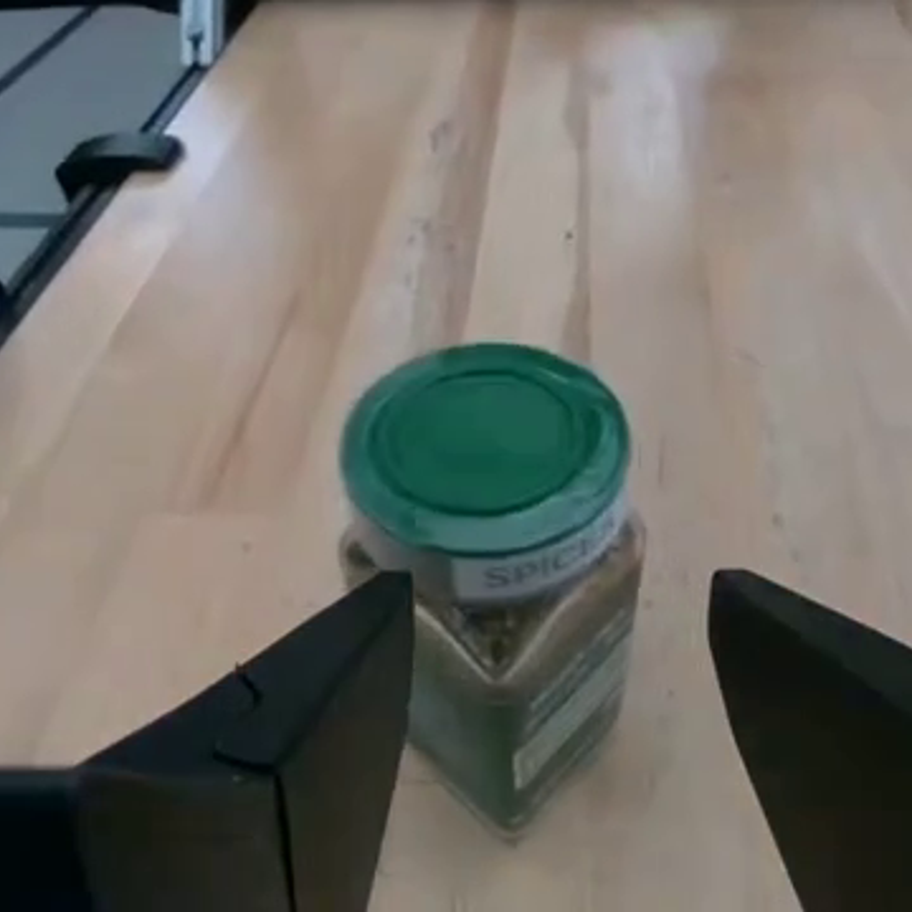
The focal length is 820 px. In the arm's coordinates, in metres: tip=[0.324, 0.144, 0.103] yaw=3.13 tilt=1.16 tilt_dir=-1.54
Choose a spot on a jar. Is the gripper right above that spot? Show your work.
Jar: at (492, 578)
Where the gripper would land: (575, 875)
Offset right in the image ≈ -0.009 m
Offset up in the image ≈ 0.007 m
Image right, in the arm's axes = (cos(yaw), sin(yaw)) = (cos(3.13), sin(3.13)) = (-1.000, 0.012)
Image up, in the arm's axes = (-sin(yaw), cos(yaw)) = (-0.012, -1.000)
Move = offset right × image right + offset up × image up = -0.009 × (-1.000, 0.012) + 0.007 × (-0.012, -1.000) = (0.009, -0.007) m
Target = tip + move = (0.324, 0.144) + (0.009, -0.007) = (0.333, 0.137) m
Distance to move = √(0.009² + (-0.007)²) = 0.011 m
Lined up (within 0.02 m)? 0.011 < 0.02, so yes
